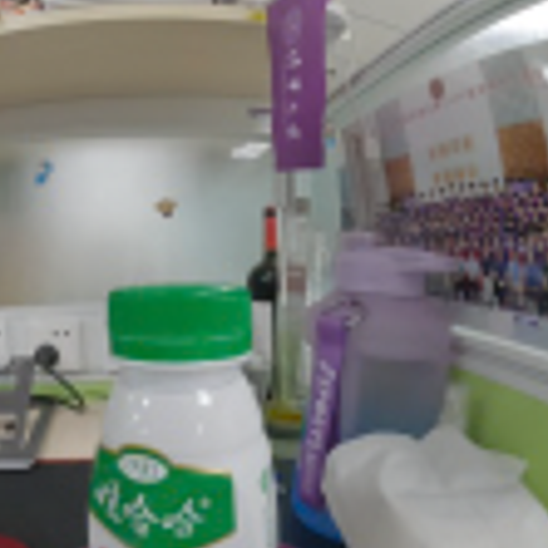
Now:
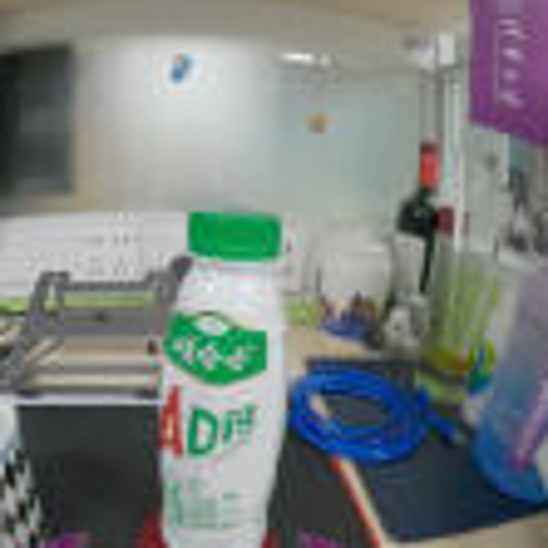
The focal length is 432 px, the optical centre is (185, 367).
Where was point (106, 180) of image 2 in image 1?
out of view
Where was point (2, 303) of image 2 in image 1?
out of view
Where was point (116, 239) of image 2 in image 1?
out of view
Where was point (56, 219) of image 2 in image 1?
out of view
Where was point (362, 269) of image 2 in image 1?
hidden
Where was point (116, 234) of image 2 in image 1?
out of view
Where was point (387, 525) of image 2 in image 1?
out of view
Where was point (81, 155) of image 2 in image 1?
out of view
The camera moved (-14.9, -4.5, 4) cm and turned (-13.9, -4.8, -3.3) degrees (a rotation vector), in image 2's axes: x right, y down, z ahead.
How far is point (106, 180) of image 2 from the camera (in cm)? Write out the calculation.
Match in image 1: out of view, so can't triangulate
Depth by eye: about 56.8 cm
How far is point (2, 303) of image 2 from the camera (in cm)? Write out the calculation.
Match in image 1: out of view, so can't triangulate
Depth by eye: about 62.0 cm
